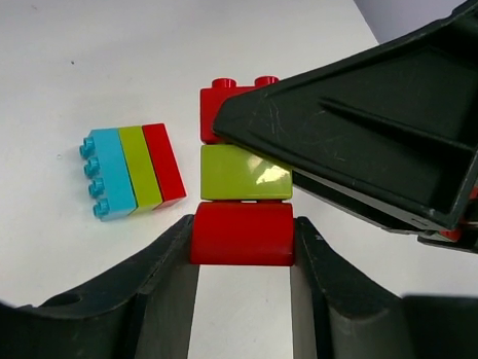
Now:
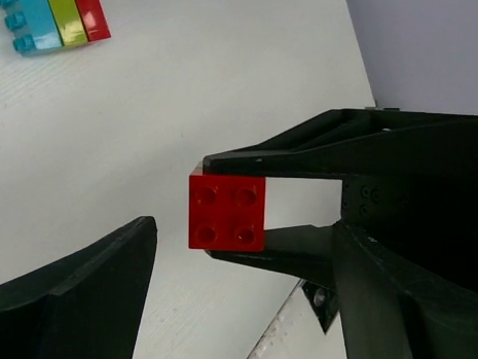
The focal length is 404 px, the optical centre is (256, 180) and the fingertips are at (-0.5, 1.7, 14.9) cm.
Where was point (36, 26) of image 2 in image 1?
[113, 190]
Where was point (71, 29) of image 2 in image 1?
[147, 191]
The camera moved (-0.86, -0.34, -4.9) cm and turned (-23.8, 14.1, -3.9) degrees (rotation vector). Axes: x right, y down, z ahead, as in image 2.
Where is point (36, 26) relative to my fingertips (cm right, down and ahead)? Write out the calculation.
Same point in image 1: (113, 190)
Lens distortion: small
Without the rotation = (113, 190) rotated by (23.8, -14.1, 3.9) degrees = (-28, -15)
Parallax in x = -28 - 36 = -64 px
Pixels from centre = -28 - 256 = -284 px
Depth = (focal length * move right - pixels from centre * move ahead) / parallax = (404 * (-0.86) - (-284) * (-4.9)) / (-64) = (-347.44 - 1391.6) / (-64) = -1739.04 / (-64) = 27.2 cm
Right of the camera ≈ -15.0 cm
Down from the camera ≈ -10.5 cm
From the fingertips = (right, down, depth) - fingertips = (-15.0, -10.5, 27.2) - (-0.5, 1.7, 14.9) = (-14.5, -12.2, 12.3) cm
Between the fingers? no
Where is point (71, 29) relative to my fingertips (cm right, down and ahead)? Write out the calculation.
Same point in image 1: (147, 191)
Lens distortion: small
Without the rotation = (147, 191) rotated by (23.8, -14.1, 3.9) degrees = (19, -8)
Parallax in x = 19 - 71 = -52 px
Pixels from centre = 19 - 256 = -237 px
Depth = (focal length * move right - pixels from centre * move ahead) / parallax = (404 * (-0.86) - (-237) * (-4.9)) / (-52) = (-347.44 - 1161.3) / (-52) = -1508.74 / (-52) = 29.0 cm
Right of the camera ≈ -13.4 cm
Down from the camera ≈ -11.0 cm
From the fingertips = (right, down, depth) - fingertips = (-13.4, -11.0, 29.0) - (-0.5, 1.7, 14.9) = (-12.9, -12.7, 14.1) cm
Between the fingers? no
